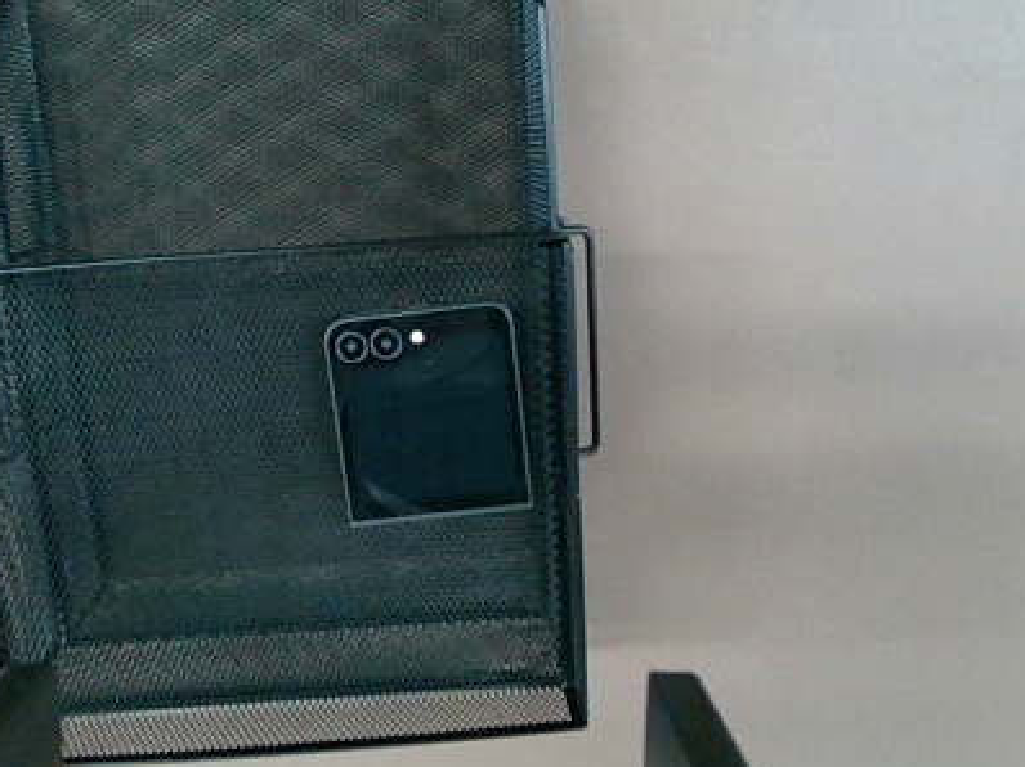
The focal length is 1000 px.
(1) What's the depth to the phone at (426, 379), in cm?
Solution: about 37.9 cm
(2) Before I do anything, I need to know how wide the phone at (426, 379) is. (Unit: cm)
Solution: about 7.0 cm
